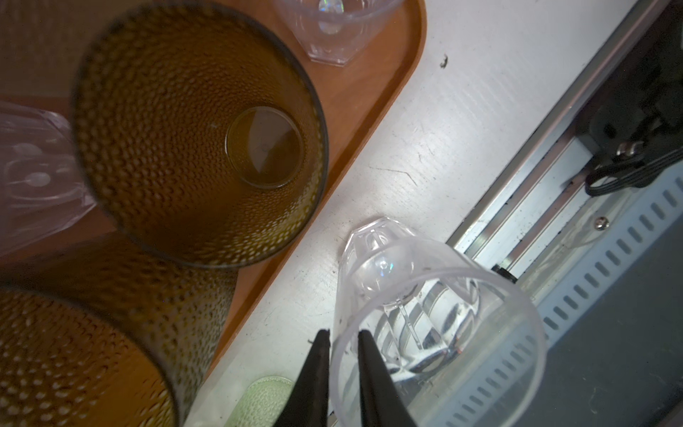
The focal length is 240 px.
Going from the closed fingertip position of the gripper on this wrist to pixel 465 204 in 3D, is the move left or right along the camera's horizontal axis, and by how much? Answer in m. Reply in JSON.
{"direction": "right", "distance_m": 0.088}

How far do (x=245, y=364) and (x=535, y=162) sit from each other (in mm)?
255

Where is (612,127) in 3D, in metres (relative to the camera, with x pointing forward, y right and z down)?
(0.154, 0.174, -0.050)

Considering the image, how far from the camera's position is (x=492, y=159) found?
163 mm

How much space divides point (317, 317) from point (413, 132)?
142 mm

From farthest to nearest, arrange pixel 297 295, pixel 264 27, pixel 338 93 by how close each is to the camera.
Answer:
pixel 297 295
pixel 338 93
pixel 264 27

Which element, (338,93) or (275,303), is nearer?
(338,93)

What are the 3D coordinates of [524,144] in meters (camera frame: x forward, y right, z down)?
(0.165, 0.126, -0.042)

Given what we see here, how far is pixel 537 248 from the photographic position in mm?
179

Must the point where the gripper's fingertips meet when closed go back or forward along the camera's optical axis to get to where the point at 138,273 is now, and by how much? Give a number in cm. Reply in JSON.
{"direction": "back", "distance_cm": 1.8}

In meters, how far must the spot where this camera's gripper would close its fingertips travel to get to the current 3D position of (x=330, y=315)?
0.092

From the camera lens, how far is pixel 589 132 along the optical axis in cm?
15.4

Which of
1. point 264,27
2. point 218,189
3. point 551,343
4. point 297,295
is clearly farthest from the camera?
point 551,343

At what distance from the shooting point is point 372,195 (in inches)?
6.42

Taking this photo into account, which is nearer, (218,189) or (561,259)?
(218,189)

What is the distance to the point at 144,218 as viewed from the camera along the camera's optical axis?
80 millimetres

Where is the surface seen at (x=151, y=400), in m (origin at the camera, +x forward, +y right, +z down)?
(0.104, -0.083, 0.077)

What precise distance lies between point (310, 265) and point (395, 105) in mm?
116

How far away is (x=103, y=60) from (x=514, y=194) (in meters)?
0.217

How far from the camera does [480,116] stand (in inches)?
6.14

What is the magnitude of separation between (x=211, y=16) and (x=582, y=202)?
0.240 meters

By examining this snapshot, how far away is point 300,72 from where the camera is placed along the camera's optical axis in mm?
68

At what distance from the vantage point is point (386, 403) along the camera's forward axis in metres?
0.061

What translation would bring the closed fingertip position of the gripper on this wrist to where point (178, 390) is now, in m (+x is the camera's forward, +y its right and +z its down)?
(-0.025, -0.047, -0.002)

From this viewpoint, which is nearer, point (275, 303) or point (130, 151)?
point (130, 151)

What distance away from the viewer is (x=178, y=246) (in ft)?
0.266

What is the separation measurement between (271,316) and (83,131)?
14.7 centimetres
